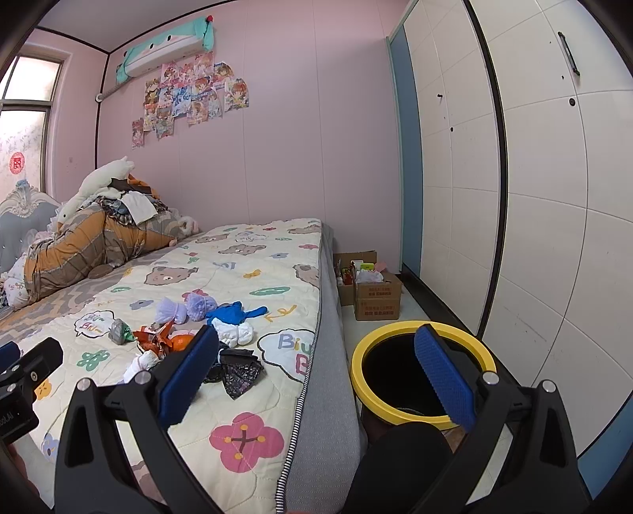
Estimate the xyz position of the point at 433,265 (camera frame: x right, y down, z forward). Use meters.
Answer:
(0.704, 0.057, 1.372)

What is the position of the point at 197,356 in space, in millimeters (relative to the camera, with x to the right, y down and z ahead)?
(-49, 41, 84)

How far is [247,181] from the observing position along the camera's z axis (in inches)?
70.51

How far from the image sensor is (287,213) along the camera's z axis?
6.134 ft

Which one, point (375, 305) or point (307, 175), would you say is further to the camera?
point (307, 175)

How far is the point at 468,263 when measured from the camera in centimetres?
97.7

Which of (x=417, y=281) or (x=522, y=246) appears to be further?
(x=417, y=281)

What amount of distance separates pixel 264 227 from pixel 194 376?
1.622m

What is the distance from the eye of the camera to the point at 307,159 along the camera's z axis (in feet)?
5.726

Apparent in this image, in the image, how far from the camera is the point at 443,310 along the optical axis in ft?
4.006

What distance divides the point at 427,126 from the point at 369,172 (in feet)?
2.130

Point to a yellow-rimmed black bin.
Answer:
(419,368)

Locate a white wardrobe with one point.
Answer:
(534, 198)

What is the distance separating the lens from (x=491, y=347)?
773mm

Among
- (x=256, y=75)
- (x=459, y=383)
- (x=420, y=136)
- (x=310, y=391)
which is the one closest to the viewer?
(x=459, y=383)

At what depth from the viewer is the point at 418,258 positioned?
160.9cm

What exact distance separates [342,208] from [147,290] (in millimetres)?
1493

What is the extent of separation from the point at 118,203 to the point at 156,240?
38.3 centimetres

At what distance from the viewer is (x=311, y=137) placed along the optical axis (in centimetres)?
169.2
